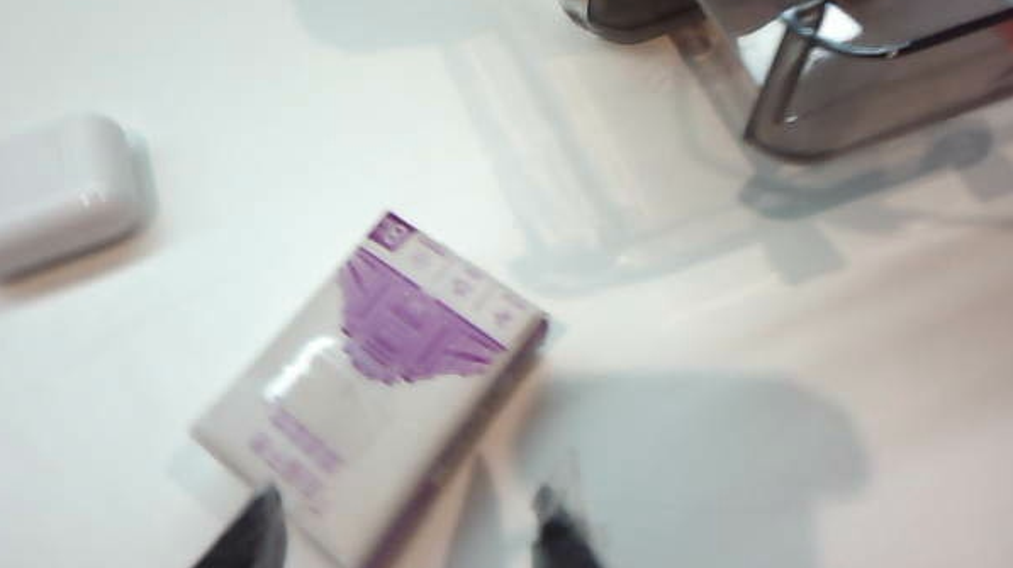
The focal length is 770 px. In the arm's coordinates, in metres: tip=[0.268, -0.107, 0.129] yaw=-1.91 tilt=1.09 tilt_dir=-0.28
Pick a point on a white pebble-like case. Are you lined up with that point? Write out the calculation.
White pebble-like case: at (46, 192)
Spot straight below the gripper: below the image
Error right in the image ≈ -0.130 m
Error up in the image ≈ 0.105 m
Image right, in the arm's axes = (cos(yaw), sin(yaw)) = (cos(-1.91), sin(-1.91)) = (-0.333, -0.943)
Image up, in the arm's axes = (-sin(yaw), cos(yaw)) = (0.943, -0.333)
Move = error right · image right + error up · image up = -0.130 · (-0.333, -0.943) + 0.105 · (0.943, -0.333) = (0.142, 0.088) m
Target = tip + move = (0.268, -0.107) + (0.142, 0.088) = (0.410, -0.019) m
Length of the move = √(0.142² + 0.088²) = 0.167 m
Lined up (within 0.02 m)? 0.167 ≥ 0.02, so no
